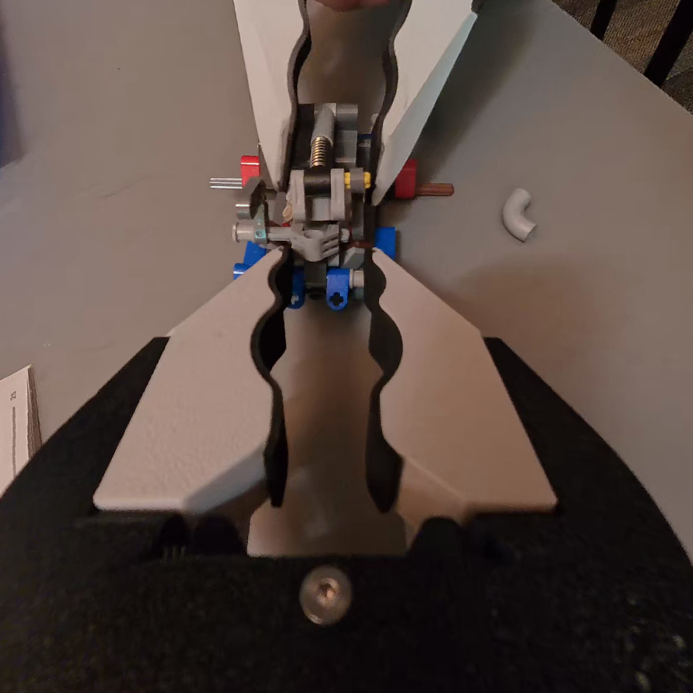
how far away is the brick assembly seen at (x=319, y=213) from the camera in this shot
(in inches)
Close to 5.1 in.
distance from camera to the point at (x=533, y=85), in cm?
Estimated at 18.3 cm.
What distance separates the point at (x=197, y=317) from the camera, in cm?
10.0 cm, roughly.
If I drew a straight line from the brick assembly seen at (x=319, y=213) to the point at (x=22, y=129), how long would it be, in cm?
Around 23.3 cm, point to point.
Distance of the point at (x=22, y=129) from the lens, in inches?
Roughly 9.3 in from the viewpoint.
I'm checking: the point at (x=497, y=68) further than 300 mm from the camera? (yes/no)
no
